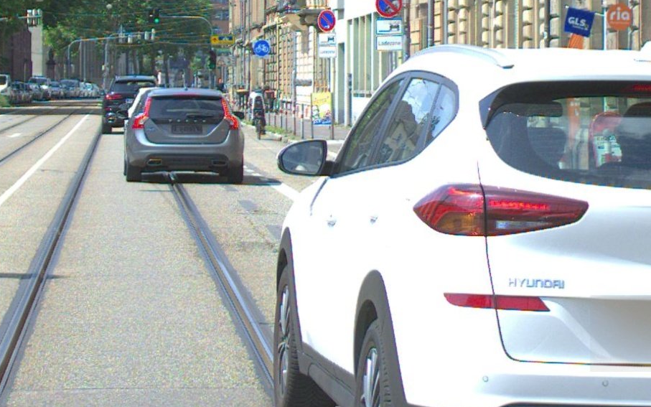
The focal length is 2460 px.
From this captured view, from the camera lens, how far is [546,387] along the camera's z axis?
285 inches

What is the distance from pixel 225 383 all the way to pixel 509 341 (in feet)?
17.2

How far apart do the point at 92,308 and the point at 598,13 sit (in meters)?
22.0

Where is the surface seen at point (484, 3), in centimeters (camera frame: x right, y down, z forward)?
(347, -436, 5369)

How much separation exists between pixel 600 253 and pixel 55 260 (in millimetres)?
13616

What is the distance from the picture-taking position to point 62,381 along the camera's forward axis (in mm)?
12457

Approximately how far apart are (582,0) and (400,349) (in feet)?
114

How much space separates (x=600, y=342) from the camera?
7.20m

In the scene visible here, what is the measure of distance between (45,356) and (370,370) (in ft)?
16.5

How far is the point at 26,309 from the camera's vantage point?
16287 millimetres

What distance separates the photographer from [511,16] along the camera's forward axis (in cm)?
5027

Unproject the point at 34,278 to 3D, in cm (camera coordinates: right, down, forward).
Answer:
(-223, 57, 1882)

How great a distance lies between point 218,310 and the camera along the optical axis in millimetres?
16396

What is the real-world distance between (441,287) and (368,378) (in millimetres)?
1400

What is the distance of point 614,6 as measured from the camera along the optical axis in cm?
3946

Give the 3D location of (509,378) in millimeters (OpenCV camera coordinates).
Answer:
(539, 509, 7244)

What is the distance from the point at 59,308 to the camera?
53.9ft

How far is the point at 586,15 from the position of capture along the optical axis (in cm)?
4230
